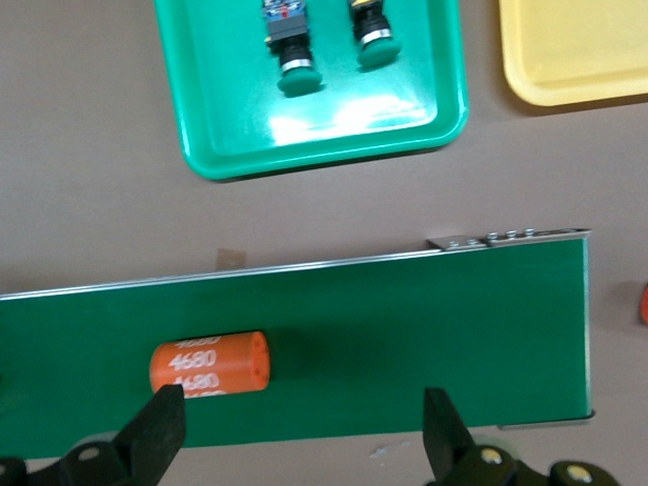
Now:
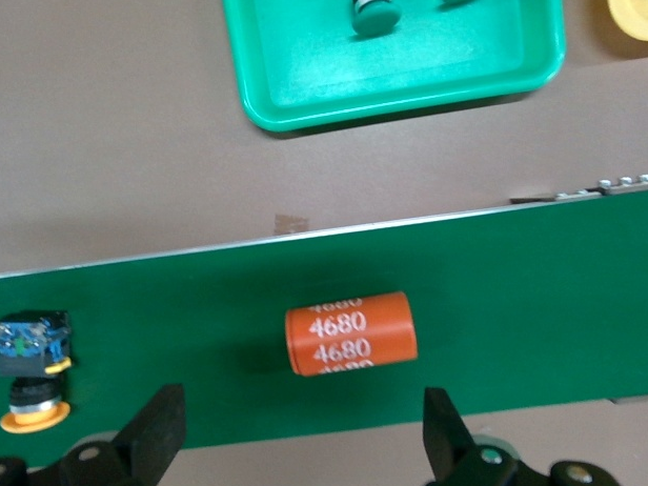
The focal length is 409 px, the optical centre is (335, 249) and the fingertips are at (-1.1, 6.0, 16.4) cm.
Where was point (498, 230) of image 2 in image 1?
[392, 277]
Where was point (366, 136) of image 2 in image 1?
[297, 181]
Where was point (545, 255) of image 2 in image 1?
[434, 298]
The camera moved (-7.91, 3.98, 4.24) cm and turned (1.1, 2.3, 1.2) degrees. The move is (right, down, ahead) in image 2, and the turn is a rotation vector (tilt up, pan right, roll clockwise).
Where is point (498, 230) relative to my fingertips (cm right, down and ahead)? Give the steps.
Match in image 1: (392, 277)
Lens distortion: small
Without the rotation = (392, 277) rotated by (-1.1, -2.3, -1.2) degrees = (376, 284)
Parallax in x = 376 - 498 = -122 px
Pixels from centre = 376 - 335 = 41 px
Depth = (focal length × move right - pixels from centre × move ahead) / parallax = (409 × (-7.91) - 41 × 4.24) / (-122) = (-3235.19 - 173.84) / (-122) = -3409.03 / (-122) = 27.9 cm
Right of the camera = (x - centre x) × depth / focal length = (498 - 335) × 27.9 / 409 = 11.1 cm
Down from the camera = (y - centre y) × depth / focal length = (230 - 249) × 27.9 / 409 = -1.3 cm
Offset = (right, down, depth) - fingertips = (11.1, -1.3, 27.9) - (-1.1, 6.0, 16.4) = (12.2, -7.3, 11.5) cm
Between the fingers? no
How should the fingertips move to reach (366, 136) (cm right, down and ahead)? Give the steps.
Match in image 1: (297, 181)
Lens distortion: small
Without the rotation = (297, 181) rotated by (-1.1, -2.3, -1.2) degrees = (279, 190)
Parallax in x = 279 - 366 = -87 px
Pixels from centre = 279 - 335 = -56 px
Depth = (focal length × move right - pixels from centre × move ahead) / parallax = (409 × (-7.91) - (-56) × 4.24) / (-87) = (-3235.19 - (-237.44)) / (-87) = -2997.75 / (-87) = 34.5 cm
Right of the camera = (x - centre x) × depth / focal length = (366 - 335) × 34.5 / 409 = 2.6 cm
Down from the camera = (y - centre y) × depth / focal length = (136 - 249) × 34.5 / 409 = -9.5 cm
Offset = (right, down, depth) - fingertips = (2.6, -9.5, 34.5) - (-1.1, 6.0, 16.4) = (3.7, -15.5, 18.1) cm
Between the fingers? no
